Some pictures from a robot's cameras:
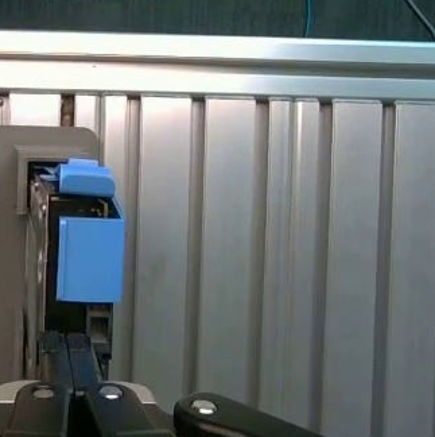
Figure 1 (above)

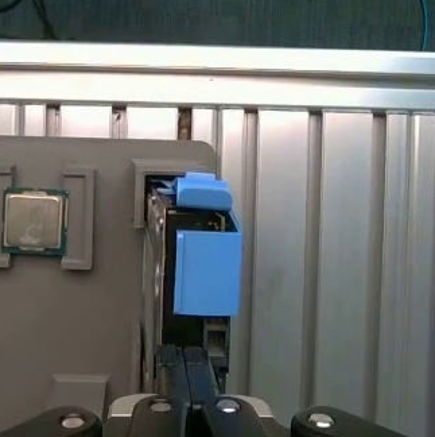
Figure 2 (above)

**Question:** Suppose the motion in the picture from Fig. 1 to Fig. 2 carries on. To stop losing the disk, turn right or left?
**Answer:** right

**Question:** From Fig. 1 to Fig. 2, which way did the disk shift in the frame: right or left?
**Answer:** right

